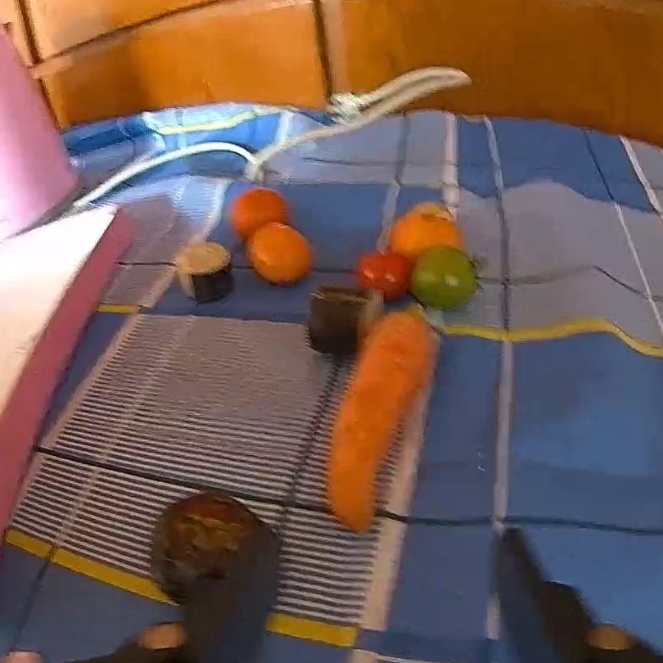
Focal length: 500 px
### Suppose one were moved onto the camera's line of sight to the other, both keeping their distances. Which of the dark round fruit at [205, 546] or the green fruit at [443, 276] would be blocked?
the green fruit

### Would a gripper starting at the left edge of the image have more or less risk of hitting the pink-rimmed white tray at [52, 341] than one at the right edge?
more

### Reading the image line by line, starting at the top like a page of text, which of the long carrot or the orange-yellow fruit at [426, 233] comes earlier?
the orange-yellow fruit

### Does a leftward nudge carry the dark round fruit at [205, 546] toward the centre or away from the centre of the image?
away from the centre

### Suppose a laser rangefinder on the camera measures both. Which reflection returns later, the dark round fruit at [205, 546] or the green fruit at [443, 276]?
the green fruit

